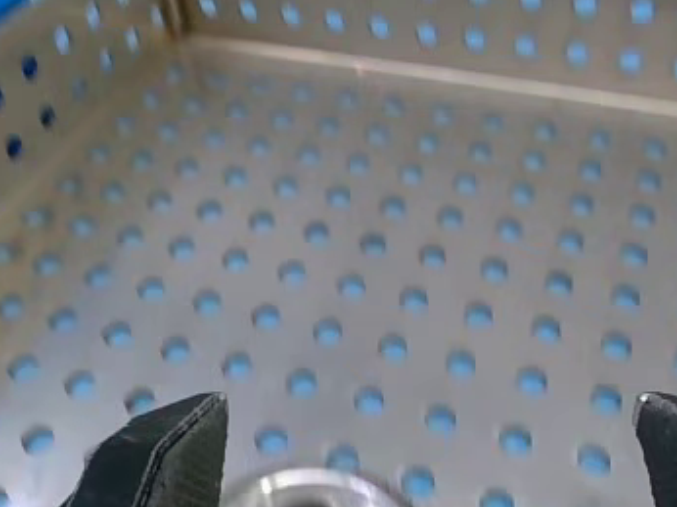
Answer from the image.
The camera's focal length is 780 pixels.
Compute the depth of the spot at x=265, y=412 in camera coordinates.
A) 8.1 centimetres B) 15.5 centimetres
B) 15.5 centimetres
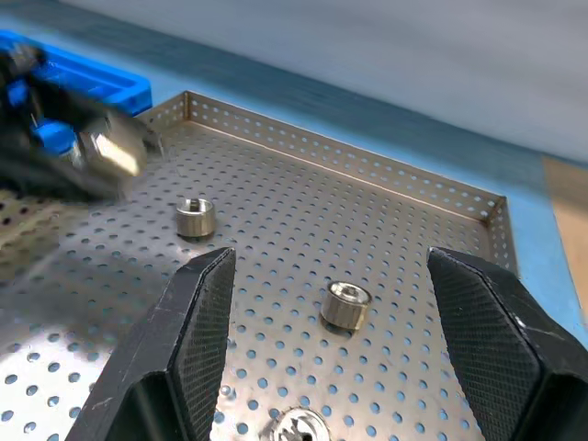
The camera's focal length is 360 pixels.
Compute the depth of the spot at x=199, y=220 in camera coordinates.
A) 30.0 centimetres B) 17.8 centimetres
A) 30.0 centimetres
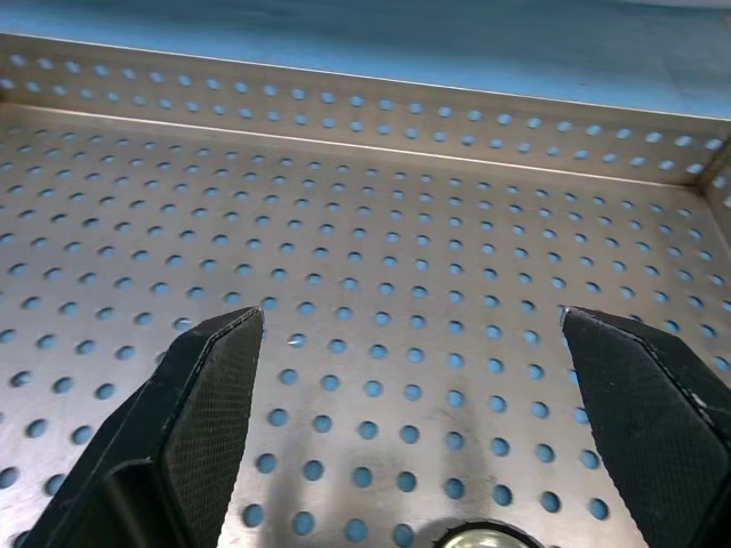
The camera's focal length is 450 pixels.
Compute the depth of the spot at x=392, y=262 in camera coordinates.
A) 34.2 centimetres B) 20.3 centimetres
B) 20.3 centimetres
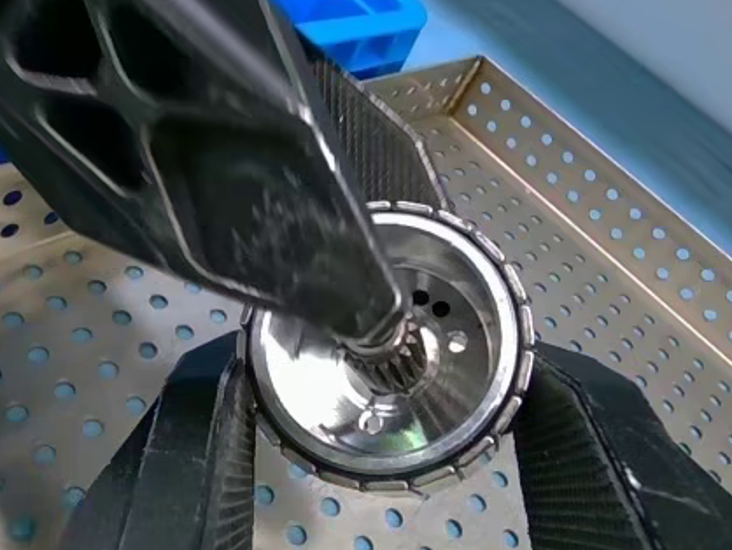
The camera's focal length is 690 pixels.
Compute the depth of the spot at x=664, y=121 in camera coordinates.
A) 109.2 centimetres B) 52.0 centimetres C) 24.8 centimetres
B) 52.0 centimetres
